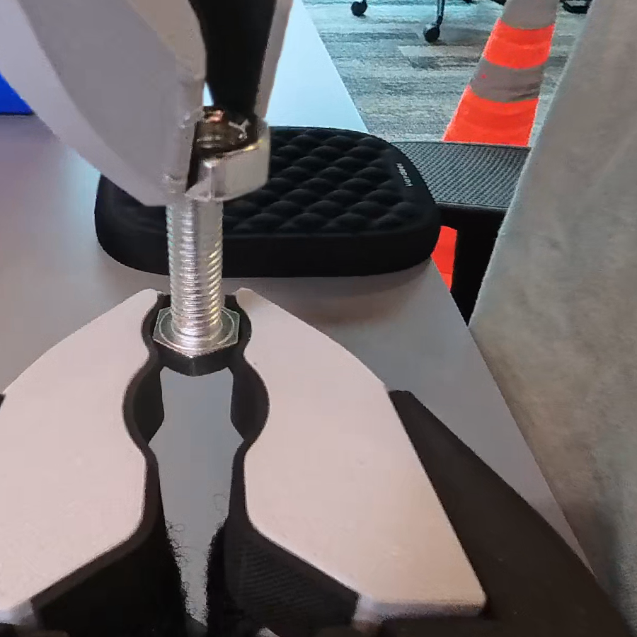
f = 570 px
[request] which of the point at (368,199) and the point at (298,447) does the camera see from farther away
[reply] point at (368,199)
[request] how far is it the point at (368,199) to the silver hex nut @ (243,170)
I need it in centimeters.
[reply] 23.6
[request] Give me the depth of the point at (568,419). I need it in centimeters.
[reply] 23.8
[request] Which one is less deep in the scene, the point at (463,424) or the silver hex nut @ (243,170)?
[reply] silver hex nut @ (243,170)
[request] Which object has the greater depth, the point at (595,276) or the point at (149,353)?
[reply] point at (595,276)
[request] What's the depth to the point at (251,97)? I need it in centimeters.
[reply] 9.0
